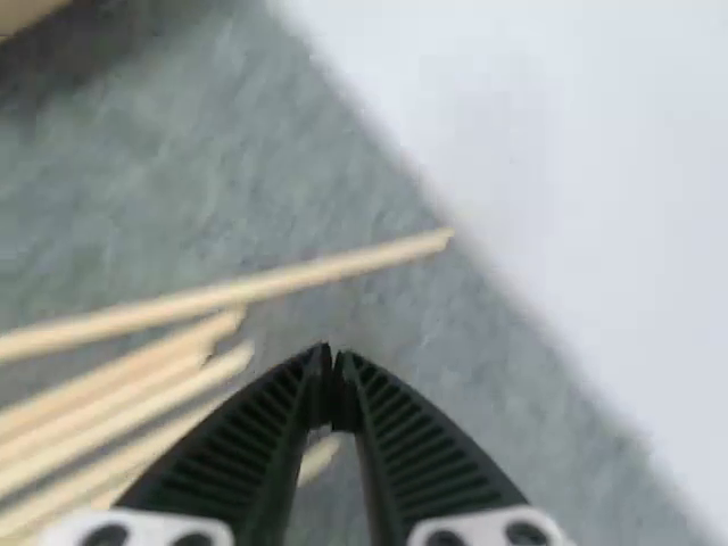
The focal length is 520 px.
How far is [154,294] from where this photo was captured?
0.551ft

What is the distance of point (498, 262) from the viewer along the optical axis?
0.263m

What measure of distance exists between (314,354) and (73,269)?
85mm

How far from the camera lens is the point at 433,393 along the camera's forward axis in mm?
222

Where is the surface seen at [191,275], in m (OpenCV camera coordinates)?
(-0.057, 0.001, 0.177)

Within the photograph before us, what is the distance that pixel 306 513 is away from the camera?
0.173 metres

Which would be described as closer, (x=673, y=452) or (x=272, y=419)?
(x=272, y=419)

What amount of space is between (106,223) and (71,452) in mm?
70

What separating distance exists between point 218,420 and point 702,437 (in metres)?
0.271

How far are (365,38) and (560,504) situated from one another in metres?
0.235

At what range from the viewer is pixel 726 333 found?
222 mm

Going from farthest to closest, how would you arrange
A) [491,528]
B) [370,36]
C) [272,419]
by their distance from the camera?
[370,36]
[272,419]
[491,528]

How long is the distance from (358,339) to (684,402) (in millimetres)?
175

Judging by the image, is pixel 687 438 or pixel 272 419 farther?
pixel 687 438

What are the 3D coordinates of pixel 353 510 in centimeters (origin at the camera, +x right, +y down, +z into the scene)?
(-0.2, 8.4, 18.2)

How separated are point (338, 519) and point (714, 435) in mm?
204

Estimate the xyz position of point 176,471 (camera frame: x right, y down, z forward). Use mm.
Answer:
(-30, 33, 86)

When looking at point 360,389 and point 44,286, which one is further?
point 44,286

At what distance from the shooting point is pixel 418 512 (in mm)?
81

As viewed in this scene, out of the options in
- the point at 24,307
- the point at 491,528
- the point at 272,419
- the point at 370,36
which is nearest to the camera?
the point at 491,528

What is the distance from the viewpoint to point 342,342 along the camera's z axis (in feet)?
0.664

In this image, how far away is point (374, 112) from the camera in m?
0.247

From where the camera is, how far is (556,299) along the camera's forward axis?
263 mm
